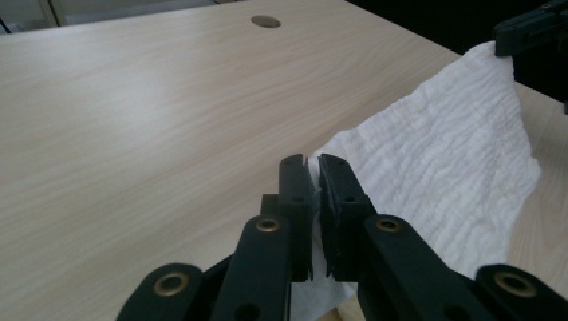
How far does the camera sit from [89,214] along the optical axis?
0.196 meters

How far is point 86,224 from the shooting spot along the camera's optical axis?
19.1 centimetres

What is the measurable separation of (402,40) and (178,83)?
40.2cm

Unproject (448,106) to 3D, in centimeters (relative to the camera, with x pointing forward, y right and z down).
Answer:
(23.7, 13.4, -4.5)

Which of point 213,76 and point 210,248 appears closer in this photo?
point 210,248

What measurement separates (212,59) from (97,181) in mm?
208

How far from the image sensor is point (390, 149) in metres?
0.192

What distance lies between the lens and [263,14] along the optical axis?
0.486 metres

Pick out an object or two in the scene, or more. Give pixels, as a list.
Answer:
- cloth (444, 166)

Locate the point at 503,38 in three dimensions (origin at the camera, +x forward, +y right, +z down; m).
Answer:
(0.242, 0.183, -0.103)

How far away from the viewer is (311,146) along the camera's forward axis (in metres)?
0.282

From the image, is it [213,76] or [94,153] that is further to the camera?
[213,76]

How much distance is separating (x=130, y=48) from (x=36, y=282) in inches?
10.84

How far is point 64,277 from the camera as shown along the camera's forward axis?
0.168 meters

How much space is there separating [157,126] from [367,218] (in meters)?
0.238

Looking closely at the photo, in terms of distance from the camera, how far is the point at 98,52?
329 mm

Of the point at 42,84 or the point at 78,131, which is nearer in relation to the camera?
the point at 78,131

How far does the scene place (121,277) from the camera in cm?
17.3
